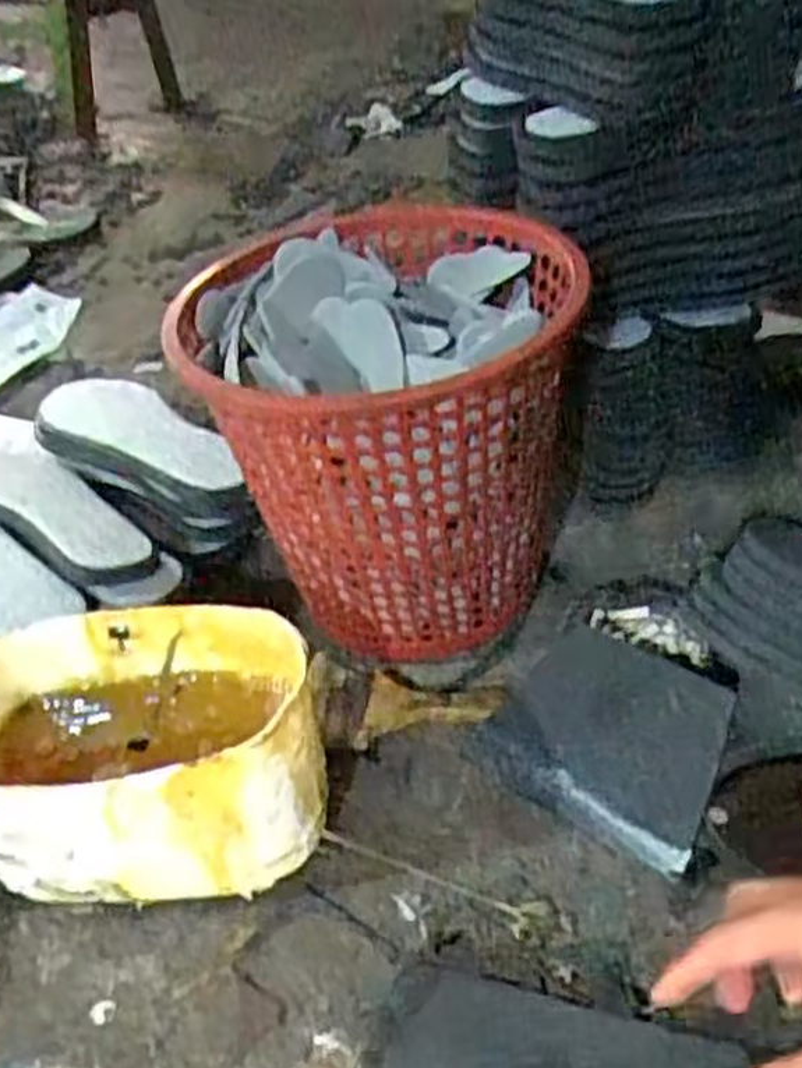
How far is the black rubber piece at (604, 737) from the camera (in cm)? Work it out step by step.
Edge pixels: (476, 729), (697, 840)
Real size: about 15.4 cm
Size in the image = sqrt((697 - 476)^2 + (840 - 729)^2) = 247 px
Focal length: about 1050 px
Depth = focal length * real size / size in the image = 1050 * 15.4 / 247 = 65.5 cm
